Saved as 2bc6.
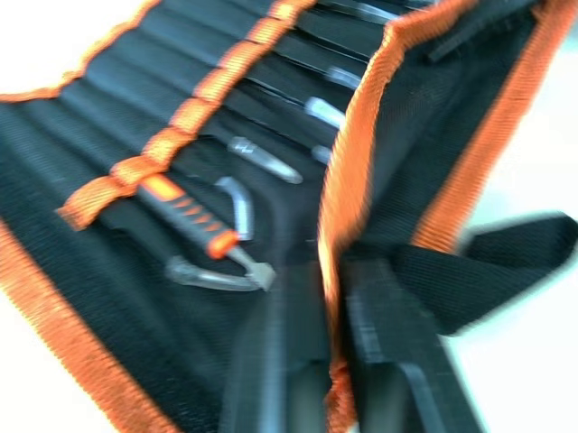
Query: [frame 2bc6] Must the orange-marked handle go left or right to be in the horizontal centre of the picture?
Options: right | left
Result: right
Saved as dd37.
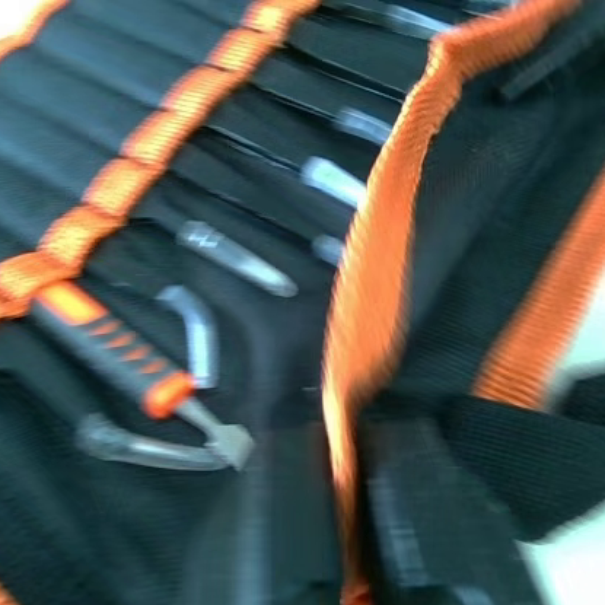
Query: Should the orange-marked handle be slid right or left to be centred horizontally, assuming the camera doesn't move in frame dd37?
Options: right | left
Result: right
